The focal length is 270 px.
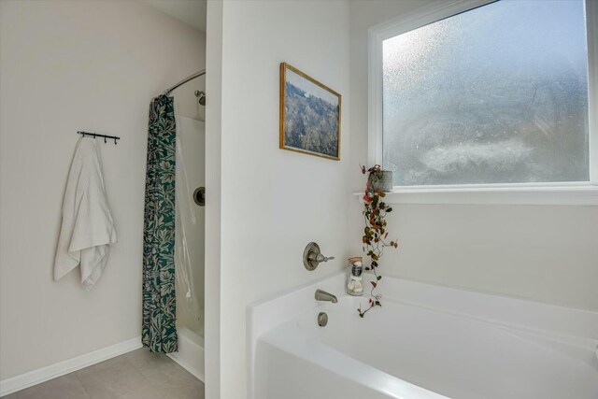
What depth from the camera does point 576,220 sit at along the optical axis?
121 centimetres

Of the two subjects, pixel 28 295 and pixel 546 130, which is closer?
pixel 546 130

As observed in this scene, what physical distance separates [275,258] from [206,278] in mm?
328

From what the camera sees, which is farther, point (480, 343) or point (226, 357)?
point (480, 343)

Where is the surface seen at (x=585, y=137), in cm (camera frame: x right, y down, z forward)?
(130, -28, 124)

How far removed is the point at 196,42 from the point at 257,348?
2.58 metres

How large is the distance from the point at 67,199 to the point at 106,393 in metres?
1.16

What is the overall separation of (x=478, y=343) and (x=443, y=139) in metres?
1.07

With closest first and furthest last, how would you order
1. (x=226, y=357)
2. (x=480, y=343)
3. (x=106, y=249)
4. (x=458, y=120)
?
(x=226, y=357) < (x=480, y=343) < (x=458, y=120) < (x=106, y=249)

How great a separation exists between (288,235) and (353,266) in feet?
1.74

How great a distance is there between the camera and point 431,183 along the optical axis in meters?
1.62

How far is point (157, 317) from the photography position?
69.6 inches

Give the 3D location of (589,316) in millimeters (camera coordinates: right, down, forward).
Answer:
(1233, 497, 1164)

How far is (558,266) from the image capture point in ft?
4.11

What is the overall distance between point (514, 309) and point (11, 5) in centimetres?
316

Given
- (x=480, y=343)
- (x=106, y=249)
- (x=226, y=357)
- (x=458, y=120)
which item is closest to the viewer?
(x=226, y=357)

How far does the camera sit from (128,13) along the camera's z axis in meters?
2.08

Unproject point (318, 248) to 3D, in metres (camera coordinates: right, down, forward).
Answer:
(0.11, 0.28, 1.57)

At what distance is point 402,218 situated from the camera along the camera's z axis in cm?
166

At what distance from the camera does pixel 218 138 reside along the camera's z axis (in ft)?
3.54

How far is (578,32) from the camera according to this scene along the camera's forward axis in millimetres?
1268

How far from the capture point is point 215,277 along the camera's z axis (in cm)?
108
